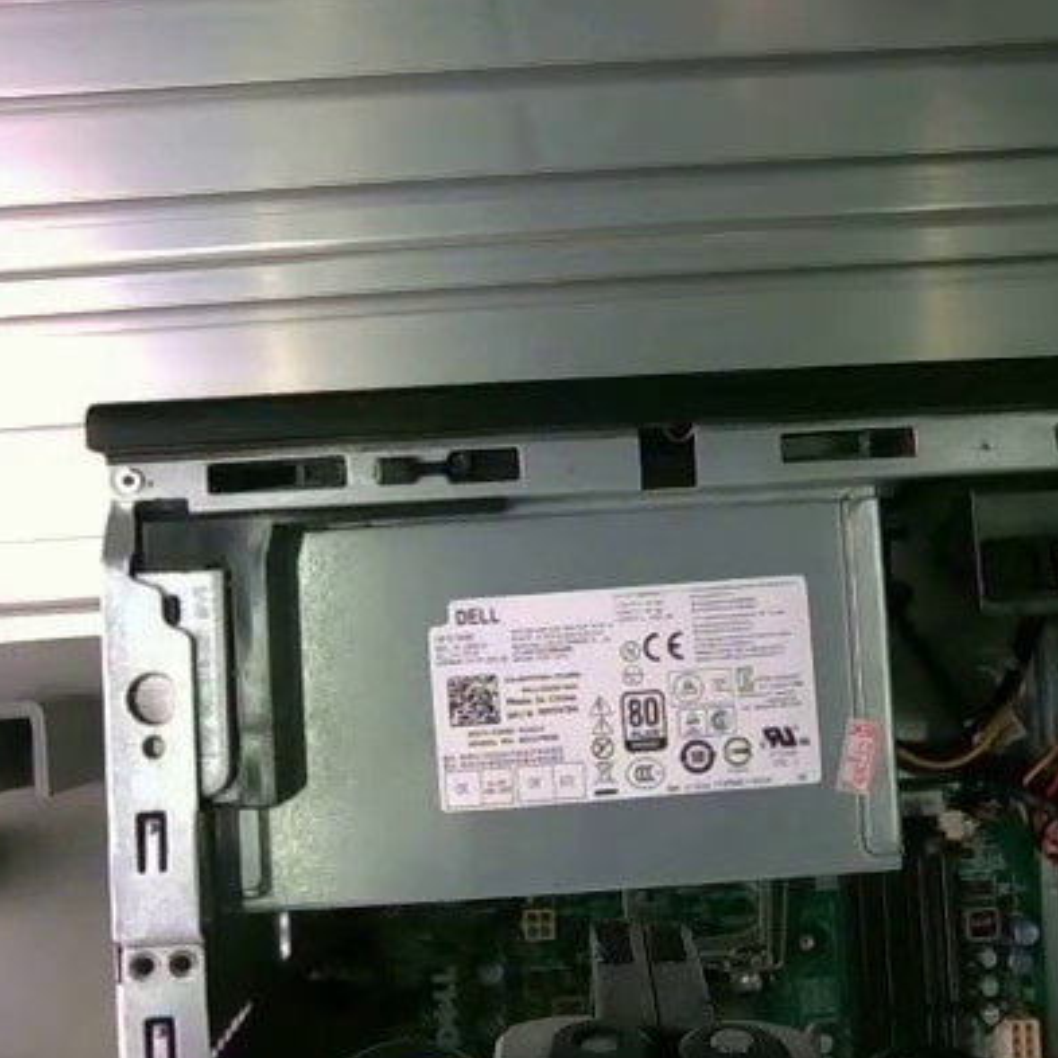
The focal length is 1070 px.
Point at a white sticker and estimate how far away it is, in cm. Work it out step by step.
Pixel: (631, 693)
Endpoints: (435, 708), (811, 679)
Size in the image = sqrt((811 - 435)**2 + (708 - 679)**2) = 377 px
Real size ~ 7.6 cm
Depth = focal length * real size / size in the image = 1070 * 7.6 / 377 = 21.6 cm
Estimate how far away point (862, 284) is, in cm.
38.4
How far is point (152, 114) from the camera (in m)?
0.38
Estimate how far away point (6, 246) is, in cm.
37.6
